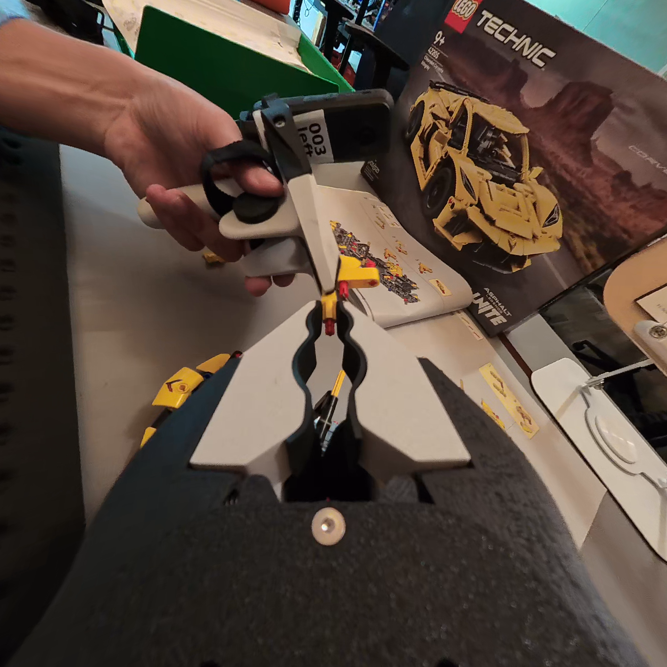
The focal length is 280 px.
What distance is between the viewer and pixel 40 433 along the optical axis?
0.447 ft

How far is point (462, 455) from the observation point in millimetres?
65

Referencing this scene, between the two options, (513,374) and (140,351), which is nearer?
(140,351)

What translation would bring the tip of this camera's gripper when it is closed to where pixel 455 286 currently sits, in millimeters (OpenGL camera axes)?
(164, 47, -222)

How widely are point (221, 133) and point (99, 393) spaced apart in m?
0.17

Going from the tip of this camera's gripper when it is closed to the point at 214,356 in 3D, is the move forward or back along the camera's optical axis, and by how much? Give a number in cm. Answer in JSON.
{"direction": "forward", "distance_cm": 6.2}

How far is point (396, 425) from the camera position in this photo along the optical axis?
72 millimetres

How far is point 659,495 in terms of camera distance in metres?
0.34

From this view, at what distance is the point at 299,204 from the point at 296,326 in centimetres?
7.4

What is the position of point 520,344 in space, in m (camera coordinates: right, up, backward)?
(0.284, -0.016, -0.423)

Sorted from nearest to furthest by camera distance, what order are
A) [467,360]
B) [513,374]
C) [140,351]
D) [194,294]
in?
[140,351] < [194,294] < [467,360] < [513,374]

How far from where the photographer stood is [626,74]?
0.850 feet

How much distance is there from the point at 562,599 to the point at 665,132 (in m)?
0.39

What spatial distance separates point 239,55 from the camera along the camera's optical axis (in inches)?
13.40

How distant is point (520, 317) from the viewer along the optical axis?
35.8cm

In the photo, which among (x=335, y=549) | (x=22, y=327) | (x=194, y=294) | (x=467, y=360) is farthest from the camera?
(x=467, y=360)

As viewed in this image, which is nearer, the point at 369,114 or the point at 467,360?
the point at 369,114

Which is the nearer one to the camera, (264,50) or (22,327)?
(22,327)

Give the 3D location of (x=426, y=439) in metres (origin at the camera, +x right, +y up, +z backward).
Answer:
(0.023, -0.026, -0.069)

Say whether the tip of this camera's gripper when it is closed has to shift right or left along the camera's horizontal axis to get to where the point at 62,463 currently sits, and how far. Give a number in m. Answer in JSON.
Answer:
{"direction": "left", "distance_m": 0.130}

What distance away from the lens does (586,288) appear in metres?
3.00

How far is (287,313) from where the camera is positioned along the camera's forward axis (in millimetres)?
269

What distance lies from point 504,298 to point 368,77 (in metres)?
1.32

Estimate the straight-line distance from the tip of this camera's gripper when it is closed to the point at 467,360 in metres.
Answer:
0.25

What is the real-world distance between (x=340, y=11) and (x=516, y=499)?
1730 mm

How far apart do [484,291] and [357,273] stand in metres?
0.31

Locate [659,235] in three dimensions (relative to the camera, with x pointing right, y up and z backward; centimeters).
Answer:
(31.9, 9.6, -27.3)
